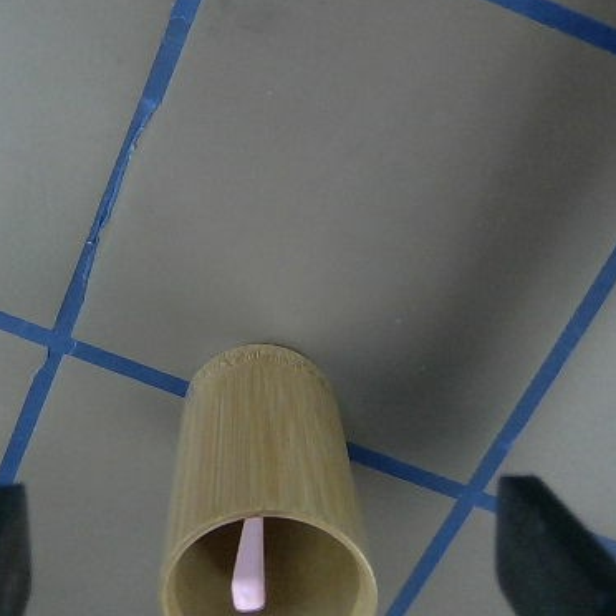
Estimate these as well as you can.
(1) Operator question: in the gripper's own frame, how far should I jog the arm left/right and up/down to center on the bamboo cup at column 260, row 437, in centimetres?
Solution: right 1.2, then down 4.9
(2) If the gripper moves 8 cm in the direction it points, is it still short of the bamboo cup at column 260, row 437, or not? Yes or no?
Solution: yes
